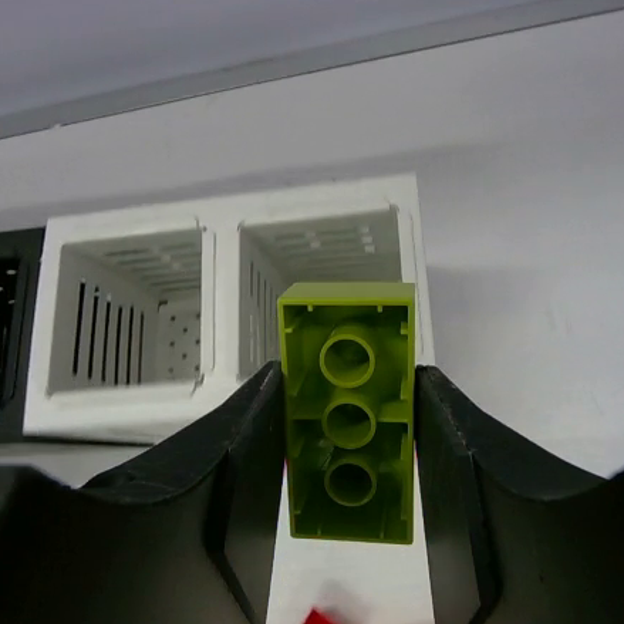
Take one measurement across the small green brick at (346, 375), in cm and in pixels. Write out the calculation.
True size ≈ 6.4 cm
Endpoints: (346, 283), (346, 539)
Size in the image = 539 - 283 = 256 px
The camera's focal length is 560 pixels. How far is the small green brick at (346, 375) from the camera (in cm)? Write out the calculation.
Distance = focal length · true size / size in the image = 560 · 6.4 / 256 = 14.0 cm
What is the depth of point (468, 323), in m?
0.366
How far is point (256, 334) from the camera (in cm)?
27.2
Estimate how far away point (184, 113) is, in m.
0.444
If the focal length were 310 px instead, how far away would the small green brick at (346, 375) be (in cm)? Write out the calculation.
Distance = focal length · true size / size in the image = 310 · 6.4 / 256 = 7.8 cm
